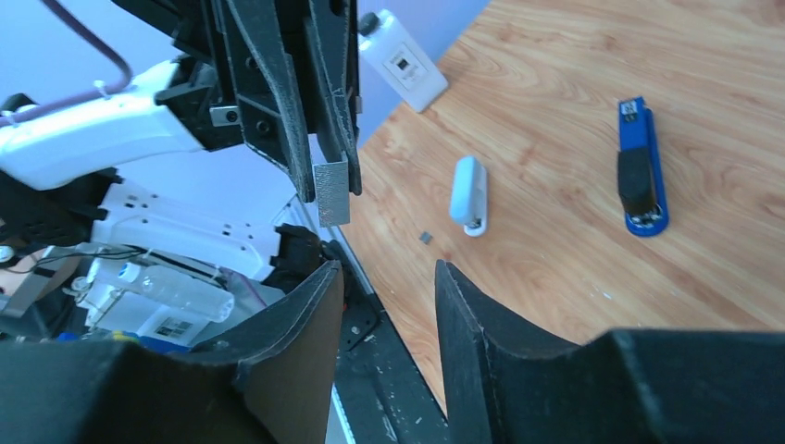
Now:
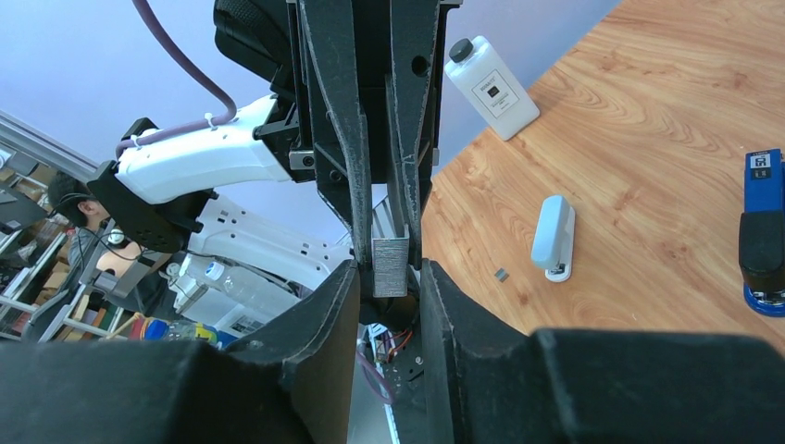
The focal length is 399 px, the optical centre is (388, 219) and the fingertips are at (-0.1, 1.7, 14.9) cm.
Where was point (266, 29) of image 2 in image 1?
out of view
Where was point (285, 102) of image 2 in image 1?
[188, 63]
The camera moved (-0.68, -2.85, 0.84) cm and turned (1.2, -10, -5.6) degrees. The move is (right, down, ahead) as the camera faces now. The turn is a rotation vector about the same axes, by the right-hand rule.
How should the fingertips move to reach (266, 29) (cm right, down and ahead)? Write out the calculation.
In image 1: out of view, so can't triangulate
Estimated depth ≈ 24.0 cm
Right of the camera ≈ -7.4 cm
Down from the camera ≈ -11.6 cm
Offset = (right, down, depth) − fingertips = (-7.4, -11.6, 24.0) − (-0.1, 1.7, 14.9) = (-7.3, -13.3, 9.1) cm
Would the fingertips close on that exact spot? no
